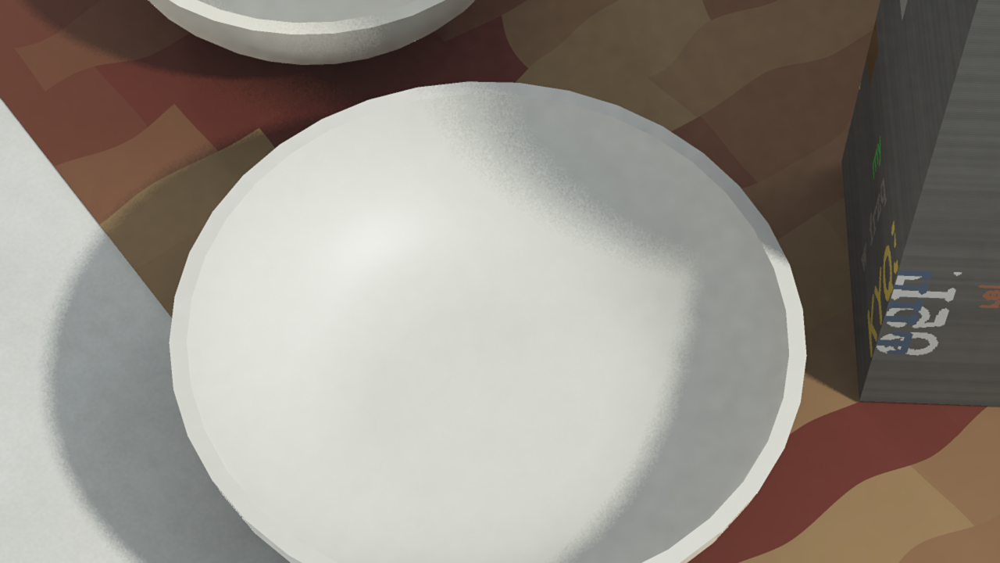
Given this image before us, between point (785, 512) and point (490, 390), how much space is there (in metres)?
0.06

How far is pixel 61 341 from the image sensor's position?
16.11 inches

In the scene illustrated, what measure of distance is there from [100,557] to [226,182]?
85mm

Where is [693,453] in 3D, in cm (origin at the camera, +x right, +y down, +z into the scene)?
(3.5, 3.1, 38.6)

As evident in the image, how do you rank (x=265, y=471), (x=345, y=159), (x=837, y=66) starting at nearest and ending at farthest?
(x=265, y=471) < (x=345, y=159) < (x=837, y=66)

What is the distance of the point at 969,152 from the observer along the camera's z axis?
341mm

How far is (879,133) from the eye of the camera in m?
0.39

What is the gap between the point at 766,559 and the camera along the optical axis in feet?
1.26

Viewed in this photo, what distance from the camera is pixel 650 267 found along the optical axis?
0.41 m

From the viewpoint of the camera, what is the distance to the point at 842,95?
0.45 metres

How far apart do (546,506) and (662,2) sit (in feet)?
0.42

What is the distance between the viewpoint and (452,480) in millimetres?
388

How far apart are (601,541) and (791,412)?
4.1cm

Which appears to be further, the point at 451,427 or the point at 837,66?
the point at 837,66

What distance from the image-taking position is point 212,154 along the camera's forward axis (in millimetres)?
435

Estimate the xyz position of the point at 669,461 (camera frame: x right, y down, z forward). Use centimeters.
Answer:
(3.1, 3.3, 38.8)

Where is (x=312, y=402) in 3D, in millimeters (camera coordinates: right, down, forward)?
(-34, 22, 396)

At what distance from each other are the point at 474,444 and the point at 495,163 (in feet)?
0.19

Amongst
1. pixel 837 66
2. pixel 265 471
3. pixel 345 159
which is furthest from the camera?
pixel 837 66

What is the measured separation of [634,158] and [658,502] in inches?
2.64

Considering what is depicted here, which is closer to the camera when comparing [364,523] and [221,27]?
[364,523]

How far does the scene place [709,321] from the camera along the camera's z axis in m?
0.40
